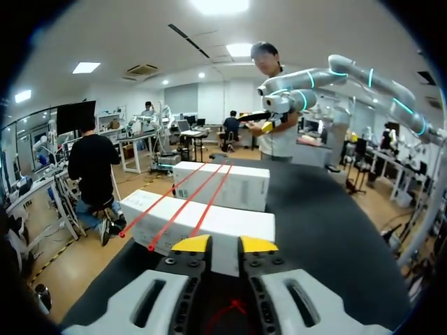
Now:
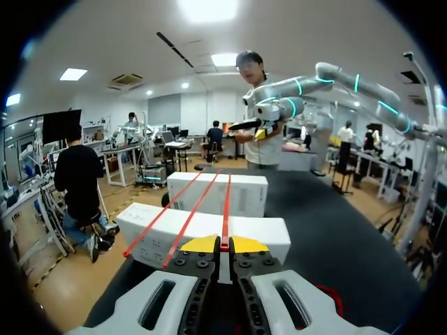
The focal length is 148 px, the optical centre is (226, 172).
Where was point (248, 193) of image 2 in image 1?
[250, 186]
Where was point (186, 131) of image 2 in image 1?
[203, 120]
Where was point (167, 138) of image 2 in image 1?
[182, 127]
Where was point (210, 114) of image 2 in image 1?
[227, 103]
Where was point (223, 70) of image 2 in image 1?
[239, 60]
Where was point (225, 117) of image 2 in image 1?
[242, 107]
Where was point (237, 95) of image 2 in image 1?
[254, 86]
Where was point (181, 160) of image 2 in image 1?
[197, 148]
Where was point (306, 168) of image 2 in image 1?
[320, 163]
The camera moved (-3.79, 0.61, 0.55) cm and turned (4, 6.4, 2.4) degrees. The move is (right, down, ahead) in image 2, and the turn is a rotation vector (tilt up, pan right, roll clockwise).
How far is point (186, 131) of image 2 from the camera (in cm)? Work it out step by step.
Match in image 1: (203, 120)
Lens distortion: small
With the camera's turn undone = (203, 120) rotated by (-4, -6.4, -2.4) degrees = (184, 132)
Parallax in x = 184 - 186 = -2 px, too small to triangulate
Estimated depth ≈ 496.7 cm
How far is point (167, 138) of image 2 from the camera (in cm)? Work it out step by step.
Match in image 1: (182, 127)
Lens distortion: too large to triangulate
Estimated depth ≈ 245.1 cm
